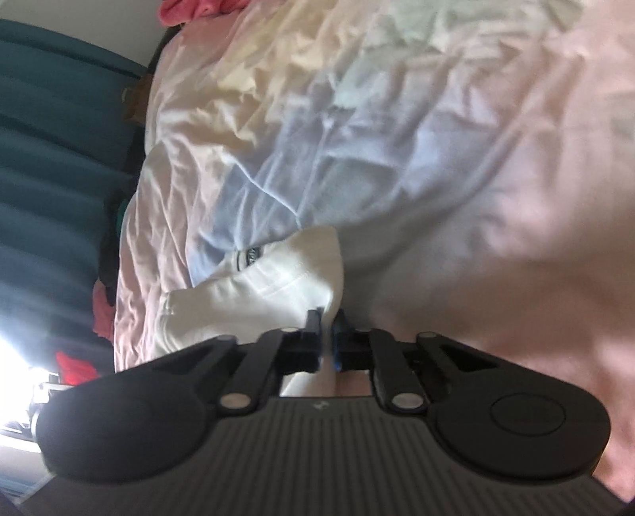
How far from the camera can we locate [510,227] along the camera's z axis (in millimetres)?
121

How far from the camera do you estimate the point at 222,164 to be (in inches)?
12.26

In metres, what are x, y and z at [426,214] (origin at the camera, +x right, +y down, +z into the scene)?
(0.055, -0.018, 0.153)

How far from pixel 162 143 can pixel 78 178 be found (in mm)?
1152

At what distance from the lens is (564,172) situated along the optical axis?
100 mm

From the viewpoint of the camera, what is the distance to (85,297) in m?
1.132

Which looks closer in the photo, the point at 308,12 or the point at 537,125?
the point at 537,125

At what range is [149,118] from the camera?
0.518 m

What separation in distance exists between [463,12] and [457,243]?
6.74 inches

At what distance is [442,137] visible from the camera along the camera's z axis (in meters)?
0.152

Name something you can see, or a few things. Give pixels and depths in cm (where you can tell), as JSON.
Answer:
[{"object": "pale pink bedsheet", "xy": [436, 158], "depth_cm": 15.2}, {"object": "teal curtain", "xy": [52, 158]}]

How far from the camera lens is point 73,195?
1.082 meters

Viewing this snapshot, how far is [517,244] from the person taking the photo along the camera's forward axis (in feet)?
0.385

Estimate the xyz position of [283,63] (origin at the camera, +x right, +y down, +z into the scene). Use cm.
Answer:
(-4.6, -20.7, 28.5)

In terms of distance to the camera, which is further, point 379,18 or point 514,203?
point 379,18

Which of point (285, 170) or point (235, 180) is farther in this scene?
point (235, 180)

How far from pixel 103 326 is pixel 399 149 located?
145.0cm

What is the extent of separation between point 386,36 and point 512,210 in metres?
0.178
